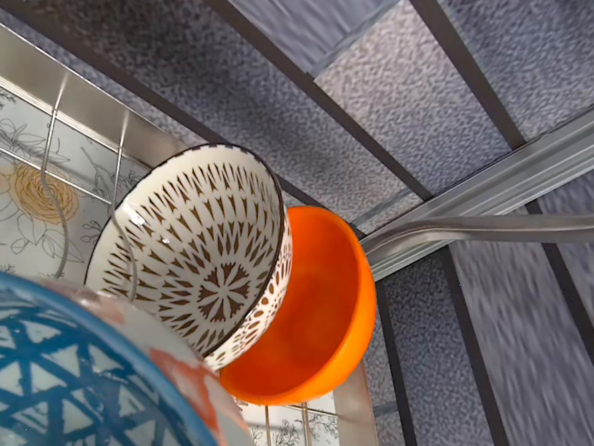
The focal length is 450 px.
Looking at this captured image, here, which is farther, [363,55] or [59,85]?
[363,55]

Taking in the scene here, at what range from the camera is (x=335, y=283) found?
25.8 cm

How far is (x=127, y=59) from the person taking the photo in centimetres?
31.9

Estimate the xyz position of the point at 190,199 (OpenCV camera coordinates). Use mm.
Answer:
(-61, -12, 252)

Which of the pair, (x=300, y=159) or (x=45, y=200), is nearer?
(x=45, y=200)

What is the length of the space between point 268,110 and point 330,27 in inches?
3.02

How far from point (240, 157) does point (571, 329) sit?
13.29 inches

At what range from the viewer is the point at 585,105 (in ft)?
1.404

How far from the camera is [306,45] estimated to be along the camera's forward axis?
0.339 meters

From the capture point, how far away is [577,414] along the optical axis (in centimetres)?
37.2

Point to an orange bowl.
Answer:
[309, 323]

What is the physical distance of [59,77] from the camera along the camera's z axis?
0.220 m

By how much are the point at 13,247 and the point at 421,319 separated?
404mm

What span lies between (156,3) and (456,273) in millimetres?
372

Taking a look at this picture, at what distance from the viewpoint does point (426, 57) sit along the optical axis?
14.40 inches

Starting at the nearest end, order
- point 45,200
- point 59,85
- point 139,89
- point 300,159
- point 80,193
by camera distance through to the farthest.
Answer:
point 59,85, point 45,200, point 80,193, point 139,89, point 300,159

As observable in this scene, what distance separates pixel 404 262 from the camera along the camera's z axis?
534mm

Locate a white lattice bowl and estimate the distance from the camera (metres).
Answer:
[206,247], 0.256 metres

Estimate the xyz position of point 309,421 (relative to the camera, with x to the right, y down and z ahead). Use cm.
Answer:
(0.9, 14.6, 34.0)
